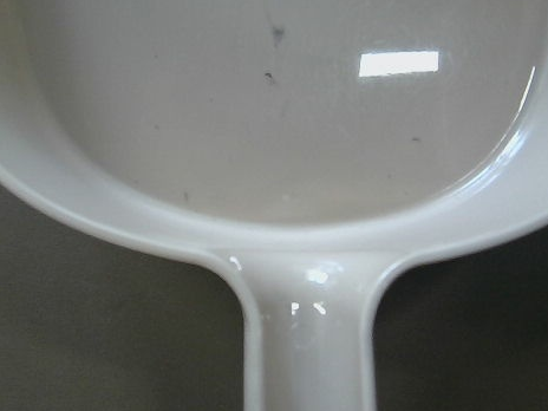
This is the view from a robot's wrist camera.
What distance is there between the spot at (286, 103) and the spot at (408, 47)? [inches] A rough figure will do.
approx. 2 in
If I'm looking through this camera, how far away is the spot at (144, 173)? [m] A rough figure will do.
approx. 0.20 m
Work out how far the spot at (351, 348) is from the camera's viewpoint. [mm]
approx. 126 mm
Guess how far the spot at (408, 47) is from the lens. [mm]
approx. 204 mm
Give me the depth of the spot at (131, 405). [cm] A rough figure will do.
approx. 20 cm
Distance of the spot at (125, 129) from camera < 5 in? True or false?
false
